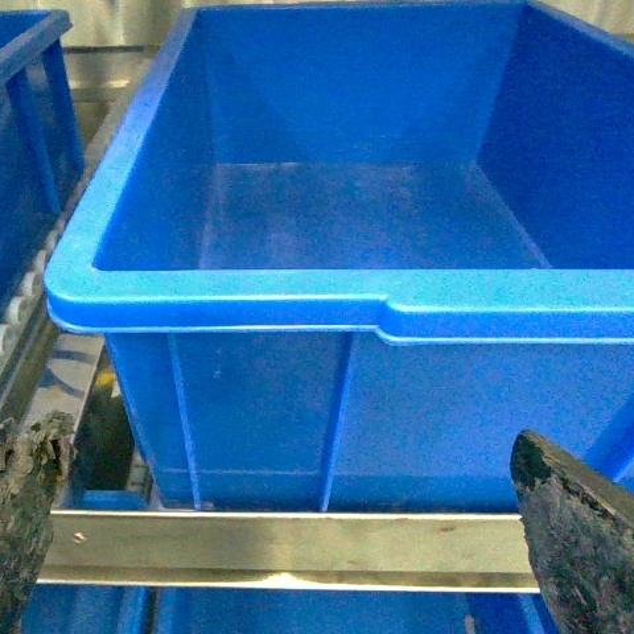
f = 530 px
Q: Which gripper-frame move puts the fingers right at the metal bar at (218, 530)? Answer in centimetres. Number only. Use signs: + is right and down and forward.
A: [-2, 16, 11]
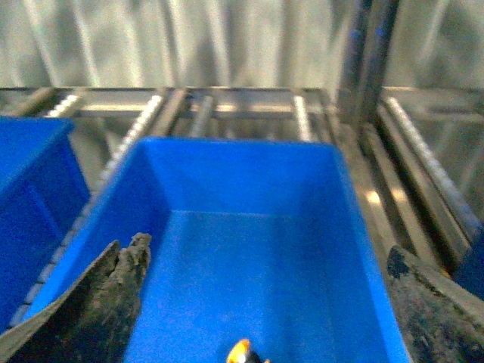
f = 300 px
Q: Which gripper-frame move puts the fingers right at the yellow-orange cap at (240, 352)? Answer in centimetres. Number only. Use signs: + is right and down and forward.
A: [-1, 31, 15]
